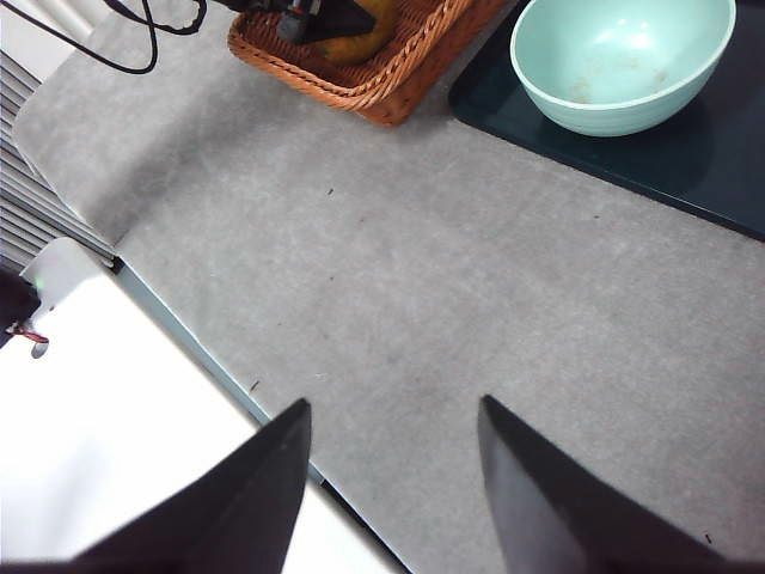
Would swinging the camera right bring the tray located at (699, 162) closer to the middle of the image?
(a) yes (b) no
a
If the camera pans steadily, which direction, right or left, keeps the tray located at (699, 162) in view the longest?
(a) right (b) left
a
